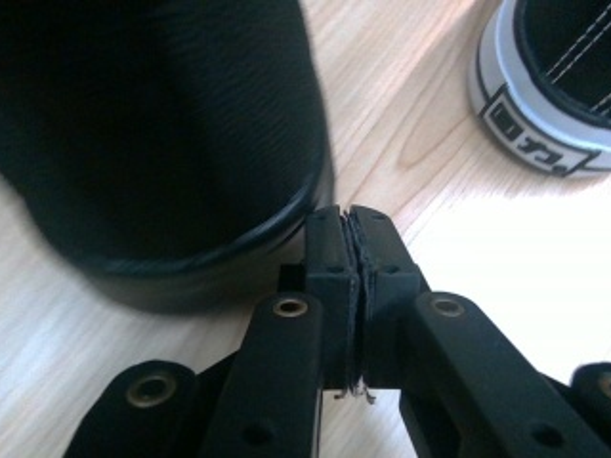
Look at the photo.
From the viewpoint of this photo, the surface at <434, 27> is 6.0 inches away.
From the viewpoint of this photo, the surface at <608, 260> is 5.2 inches away.
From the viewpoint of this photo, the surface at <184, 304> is 4.7 inches away.
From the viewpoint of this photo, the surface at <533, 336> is 5.0 inches away.
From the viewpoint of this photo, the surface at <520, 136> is 5.0 inches away.
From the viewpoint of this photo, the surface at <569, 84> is 4.3 inches away.
